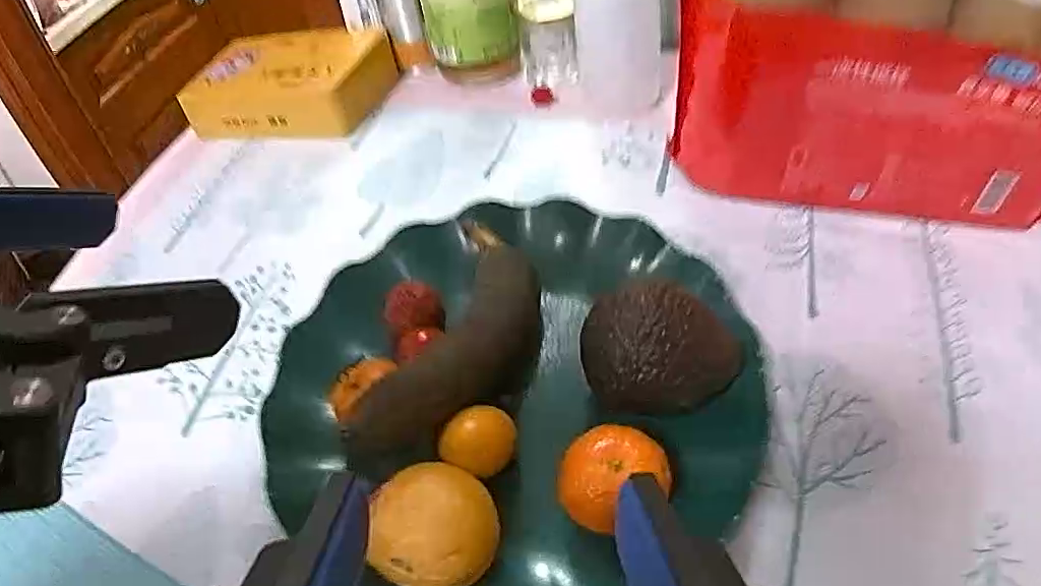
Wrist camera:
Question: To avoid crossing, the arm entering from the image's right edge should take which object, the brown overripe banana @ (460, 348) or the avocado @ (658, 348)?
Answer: The avocado

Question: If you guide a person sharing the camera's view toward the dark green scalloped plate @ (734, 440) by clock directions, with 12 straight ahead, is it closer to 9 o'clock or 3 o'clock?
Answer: 3 o'clock

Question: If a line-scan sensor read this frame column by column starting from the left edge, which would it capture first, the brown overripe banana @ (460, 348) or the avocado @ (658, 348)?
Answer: The brown overripe banana

